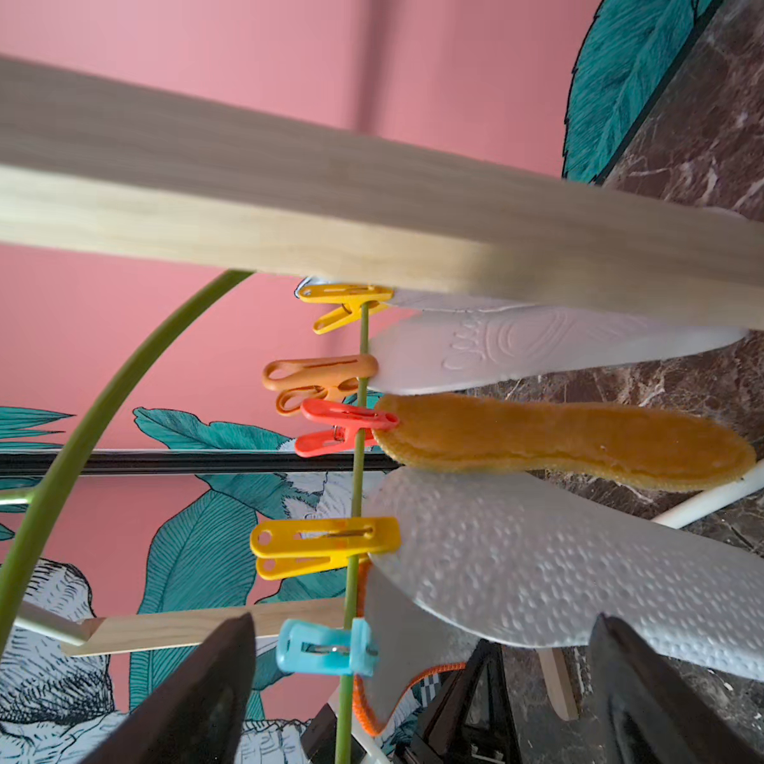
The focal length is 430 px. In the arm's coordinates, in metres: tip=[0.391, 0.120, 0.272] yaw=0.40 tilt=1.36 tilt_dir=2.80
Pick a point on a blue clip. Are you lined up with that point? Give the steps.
Blue clip: at (326, 648)
Spot straight below the gripper: right of the image
Error right in the image: about -0.077 m
Error up in the image: about -0.021 m
Image right, in the arm's axes = (cos(yaw), sin(yaw)) = (cos(0.40), sin(0.40)) = (0.921, 0.389)
Image up, in the arm's axes = (-sin(yaw), cos(yaw)) = (-0.389, 0.921)
Move = error right * image right + error up * image up = -0.077 * (0.921, 0.389) + (-0.021) * (-0.389, 0.921) = (-0.063, -0.049) m
New position = tip + move = (0.391, 0.120) + (-0.063, -0.049) = (0.328, 0.071) m
Distance to move = sqrt((-0.063)^2 + (-0.049)^2) = 0.080 m
Lined up (within 0.02 m)? 0.080 >= 0.02, so no
